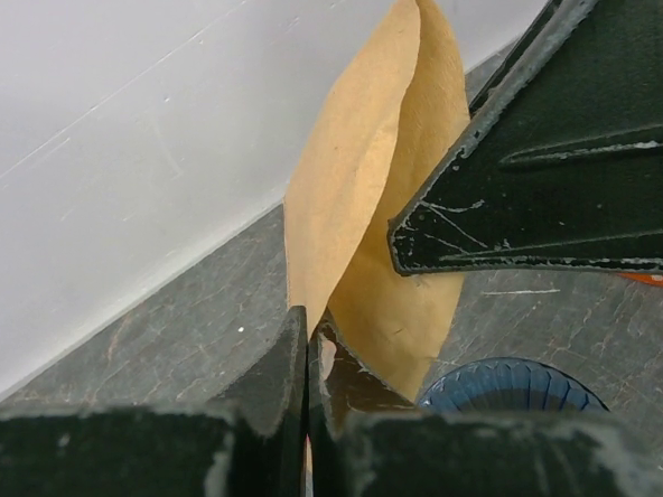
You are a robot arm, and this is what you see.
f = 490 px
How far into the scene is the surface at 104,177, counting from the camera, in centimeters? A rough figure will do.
58cm, roughly.
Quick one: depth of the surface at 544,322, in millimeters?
Approximately 435mm.
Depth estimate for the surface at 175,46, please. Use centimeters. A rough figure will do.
The surface at 175,46 sits about 53cm away.
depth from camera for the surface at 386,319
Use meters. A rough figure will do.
Roughly 0.13m.
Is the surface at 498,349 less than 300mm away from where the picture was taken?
no
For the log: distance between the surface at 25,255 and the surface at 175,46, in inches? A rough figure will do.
Somewhere around 13in.
